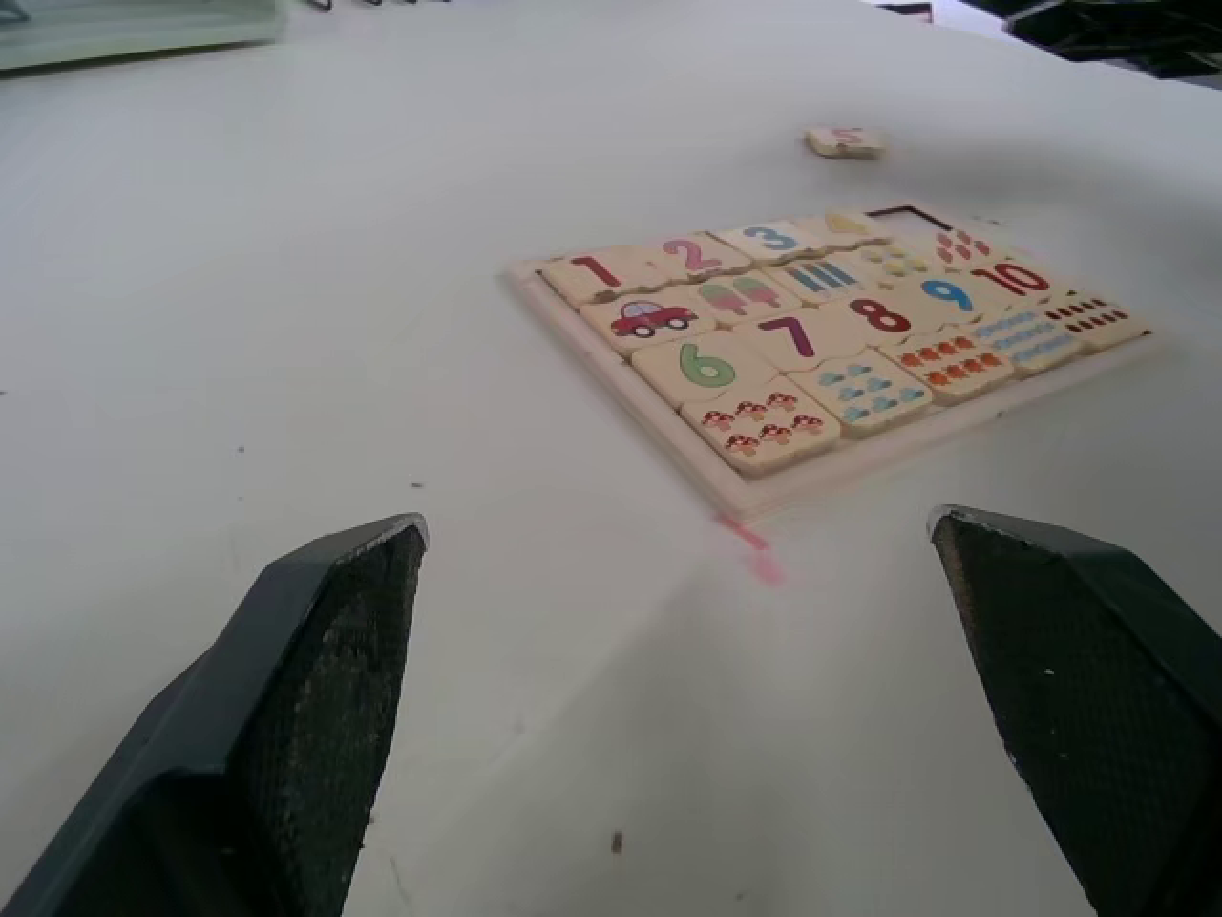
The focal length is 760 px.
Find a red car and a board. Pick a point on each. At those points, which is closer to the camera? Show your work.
Red car: pixel (642, 316), depth ≈ 23.4 cm
Board: pixel (778, 400), depth ≈ 20.6 cm
Compare the depths: 20.6 < 23.4
Answer: board
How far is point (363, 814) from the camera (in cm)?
7.7
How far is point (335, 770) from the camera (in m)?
0.07
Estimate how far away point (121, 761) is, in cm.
5.5
